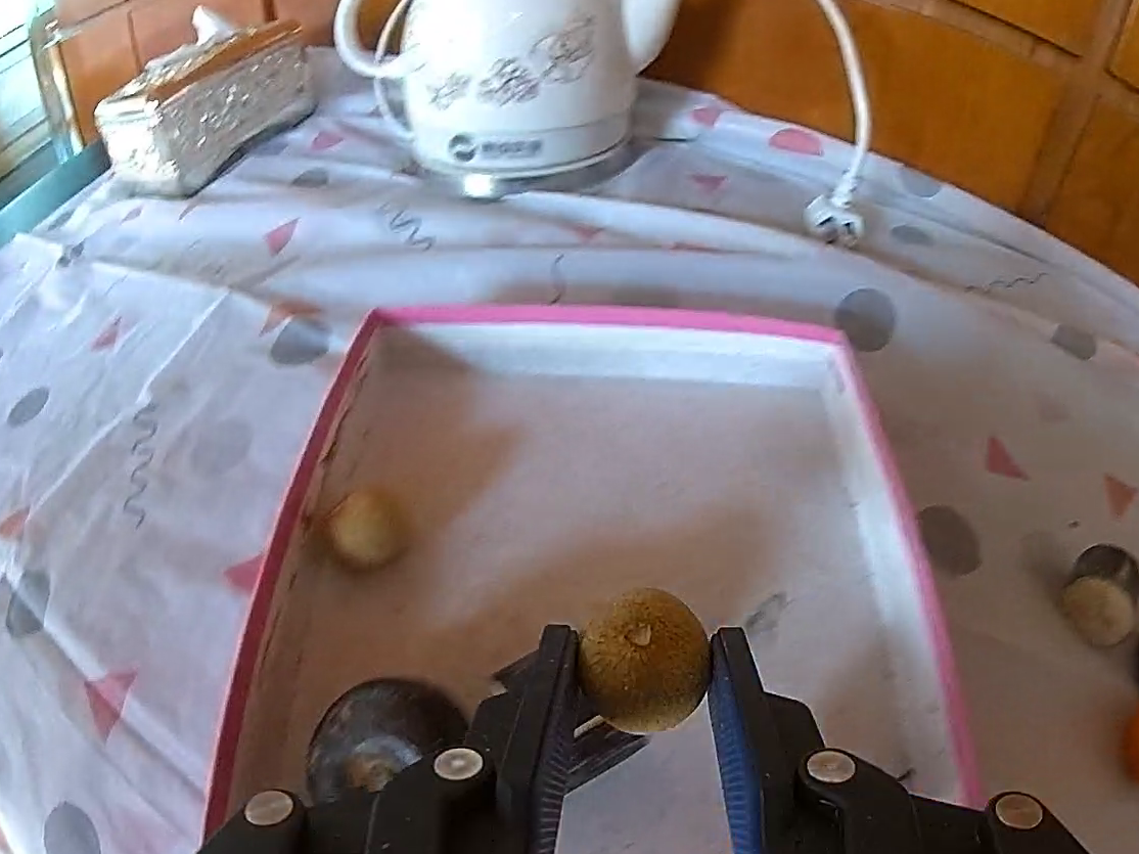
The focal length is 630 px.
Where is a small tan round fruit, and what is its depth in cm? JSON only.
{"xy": [642, 655], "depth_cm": 10.5}
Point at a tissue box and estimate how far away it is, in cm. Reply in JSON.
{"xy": [211, 96], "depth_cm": 32.7}
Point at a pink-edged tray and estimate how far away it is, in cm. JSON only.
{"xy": [568, 456], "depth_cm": 22.0}
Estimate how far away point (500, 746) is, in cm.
7.8
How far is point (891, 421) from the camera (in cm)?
25.0
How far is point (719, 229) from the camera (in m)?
0.294
